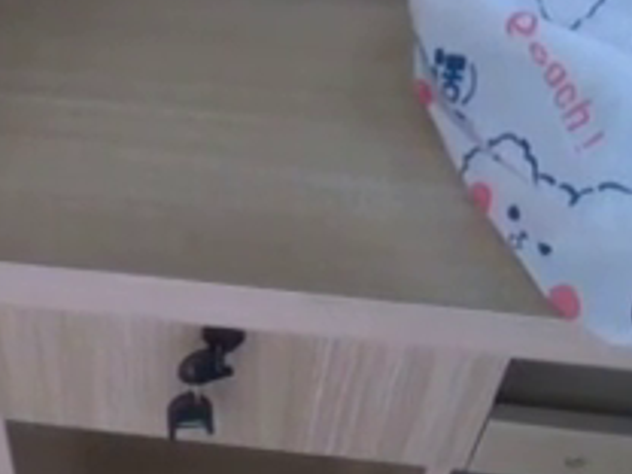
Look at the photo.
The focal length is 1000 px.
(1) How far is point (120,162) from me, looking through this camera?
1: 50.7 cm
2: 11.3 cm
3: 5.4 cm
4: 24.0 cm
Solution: 1
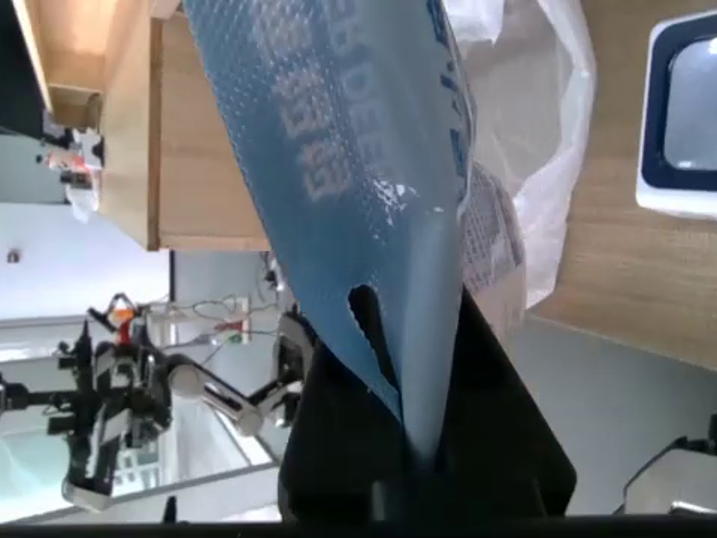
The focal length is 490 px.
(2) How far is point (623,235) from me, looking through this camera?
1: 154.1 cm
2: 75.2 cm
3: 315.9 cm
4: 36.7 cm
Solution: 4
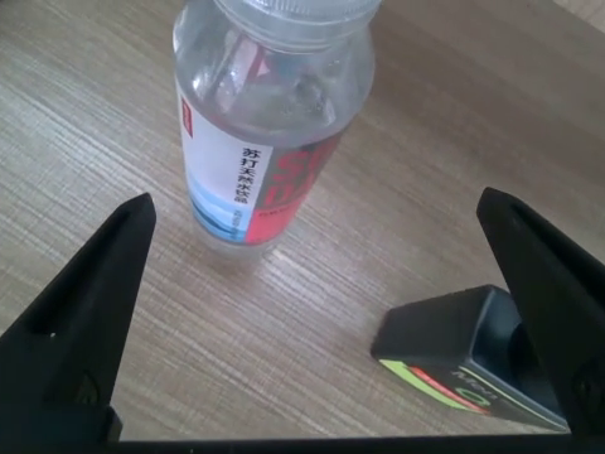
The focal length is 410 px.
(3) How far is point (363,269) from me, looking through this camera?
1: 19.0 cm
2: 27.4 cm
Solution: 2
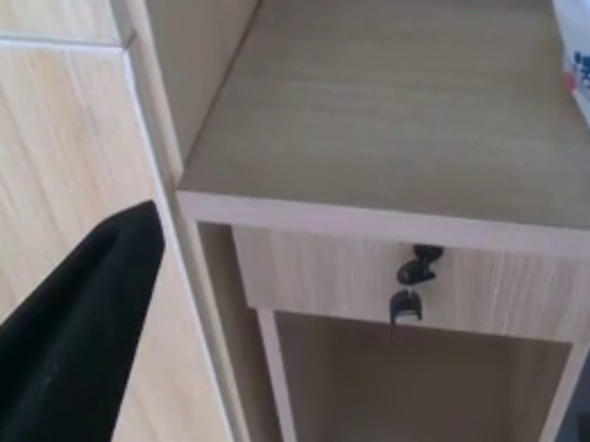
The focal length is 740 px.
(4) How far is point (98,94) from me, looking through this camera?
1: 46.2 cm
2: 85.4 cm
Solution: 1
